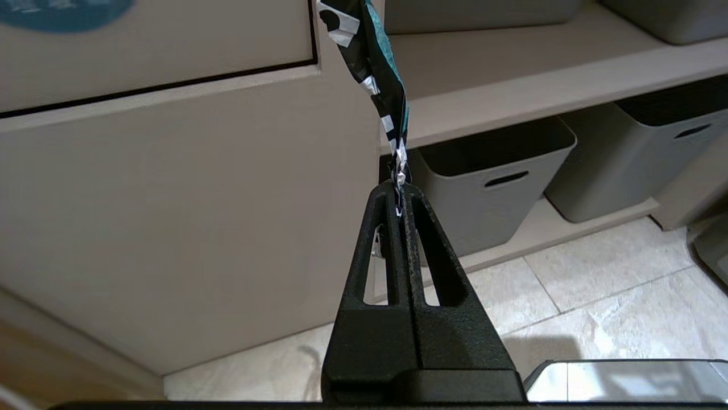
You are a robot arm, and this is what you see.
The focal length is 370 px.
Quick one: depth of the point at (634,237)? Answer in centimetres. 83.8 centimetres
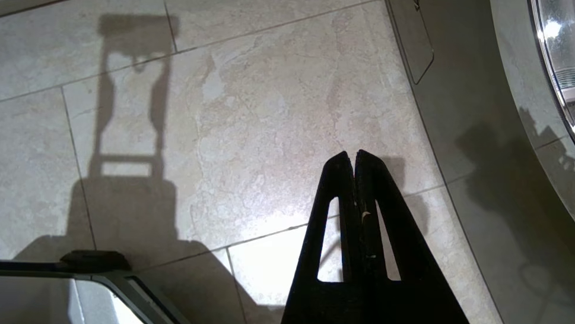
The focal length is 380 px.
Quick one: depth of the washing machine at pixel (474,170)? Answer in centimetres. 44.2 centimetres
